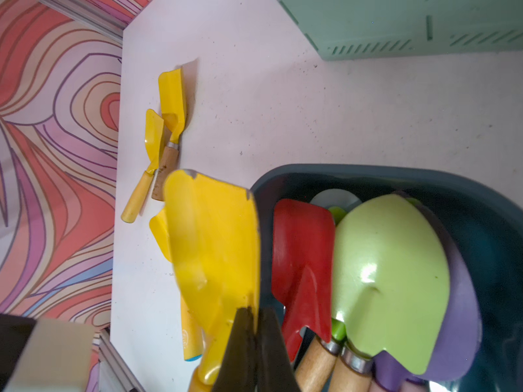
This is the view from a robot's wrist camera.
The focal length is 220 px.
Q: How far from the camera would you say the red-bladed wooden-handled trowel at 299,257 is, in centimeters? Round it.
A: 18 centimeters
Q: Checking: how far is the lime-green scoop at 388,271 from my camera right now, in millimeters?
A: 137 millimeters
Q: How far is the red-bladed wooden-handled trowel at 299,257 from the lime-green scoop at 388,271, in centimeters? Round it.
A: 6 centimeters
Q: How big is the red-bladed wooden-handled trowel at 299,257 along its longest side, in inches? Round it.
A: 4 inches
